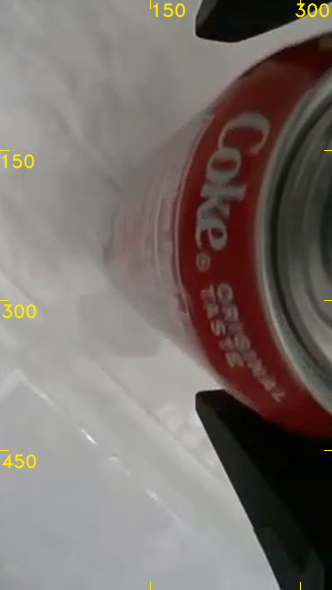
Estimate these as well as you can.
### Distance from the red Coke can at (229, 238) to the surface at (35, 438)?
13.8cm.

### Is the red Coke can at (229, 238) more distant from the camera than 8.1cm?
No.

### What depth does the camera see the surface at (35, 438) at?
17.4cm.

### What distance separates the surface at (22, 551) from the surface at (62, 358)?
7.4cm.

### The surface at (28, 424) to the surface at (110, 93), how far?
12.4cm.

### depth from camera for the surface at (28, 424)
17.3cm.

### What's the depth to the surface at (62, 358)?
17.3cm.

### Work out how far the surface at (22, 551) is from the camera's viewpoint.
17.8cm.

